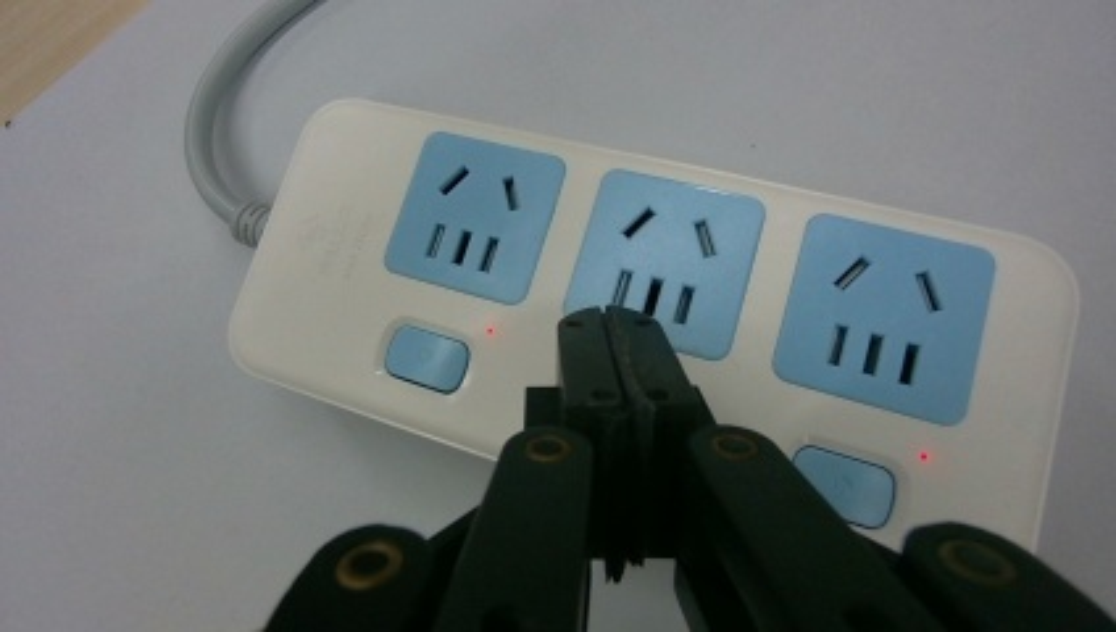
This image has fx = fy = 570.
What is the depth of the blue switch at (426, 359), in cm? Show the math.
True size: about 1.0 cm
Edge pixels: (420, 382), (435, 334)
Apparent size = sqrt((435 - 420)^2 + (382 - 334)^2) = 50 px
Distance = focal length * true size / apparent size = 570 * 1.0 / 50 = 11.4 cm
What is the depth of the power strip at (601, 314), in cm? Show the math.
True size: about 16.4 cm
Edge pixels: (265, 241), (1060, 414)
Apparent size = sqrt((1060 - 265)^2 + (414 - 241)^2) = 814 px
Distance = focal length * true size / apparent size = 570 * 16.4 / 814 = 11.5 cm
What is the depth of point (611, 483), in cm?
7.7
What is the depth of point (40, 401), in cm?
17.0
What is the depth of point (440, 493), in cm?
14.4
